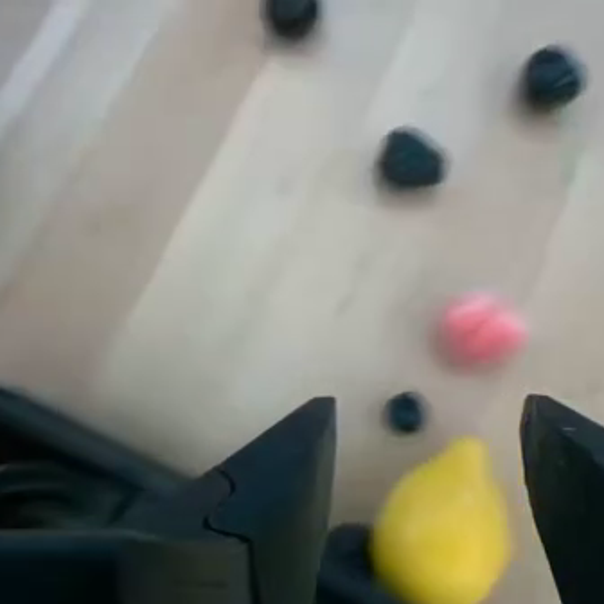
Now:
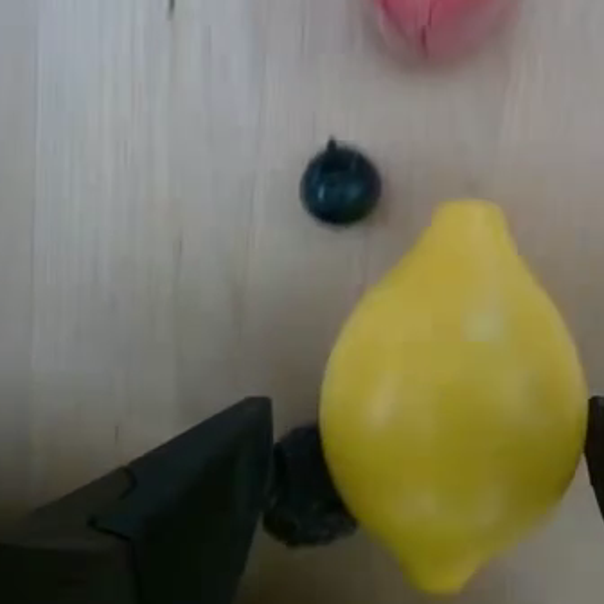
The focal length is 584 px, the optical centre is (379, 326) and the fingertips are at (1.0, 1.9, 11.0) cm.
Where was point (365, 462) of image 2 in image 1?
[397, 559]
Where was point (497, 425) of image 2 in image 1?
[465, 560]
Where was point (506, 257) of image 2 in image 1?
[482, 476]
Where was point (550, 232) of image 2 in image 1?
[507, 467]
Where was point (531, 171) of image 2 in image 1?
[501, 432]
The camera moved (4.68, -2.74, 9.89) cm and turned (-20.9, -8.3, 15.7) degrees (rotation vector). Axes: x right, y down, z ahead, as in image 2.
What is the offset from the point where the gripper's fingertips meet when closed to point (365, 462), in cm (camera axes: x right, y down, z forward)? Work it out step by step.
Match in image 1: (397, 559)
Lens distortion: small
Without the rotation = (397, 559) rotated by (20.9, 8.3, -15.7) degrees = (510, 315)
Disparity in y = 315 − 462 = -147 px
Pixels from centre = 315 − 326 = -11 px
Depth = (focal length × move down − pixels from centre × move ahead) / disparity = (584 × (-2.74) − (-11) × 9.89) / (-147) = (-1600.16 − (-108.79)) / (-147) = -1491.37 / (-147) = 10.1 cm
Right of the camera = (x − centre x) × depth / focal length = (365 − 379) × 10.1 / 584 = -0.2 cm
Down from the camera = (y − centre y) × depth / focal length = (462 − 326) × 10.1 / 584 = 2.4 cm
From the fingertips = (right, down, depth) − fingertips = (-0.2, 2.4, 10.1) − (1.0, 1.9, 11.0) = (-1.2, 0.5, -0.9) cm
Is that point where the fingertips would close? yes
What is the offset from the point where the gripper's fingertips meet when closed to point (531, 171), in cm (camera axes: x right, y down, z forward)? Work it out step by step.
Match in image 1: (501, 432)
Lens distortion: small
Without the rotation = (501, 432) rotated by (20.9, 8.3, -15.7) degrees = (590, 167)
Disparity in x = 590 − 531 = 59 px
Pixels from centre = 590 − 379 = 211 px
Depth = (focal length × move right − pixels from centre × move ahead) / disparity = (584 × 4.68 − 211 × 9.89) / 59 = (2733.12 − 2086.79) / 59 = 646.33 / 59 = 11.0 cm
Right of the camera = (x − centre x) × depth / focal length = (531 − 379) × 11.0 / 584 = 2.9 cm
Down from the camera = (y − centre y) × depth / focal length = (171 − 326) × 11.0 / 584 = -2.9 cm
From the fingertips = (right, down, depth) − fingertips = (2.9, -2.9, 11.0) − (1.0, 1.9, 11.0) = (1.9, -4.8, 0.0) cm
Is that point where the fingertips would close? no
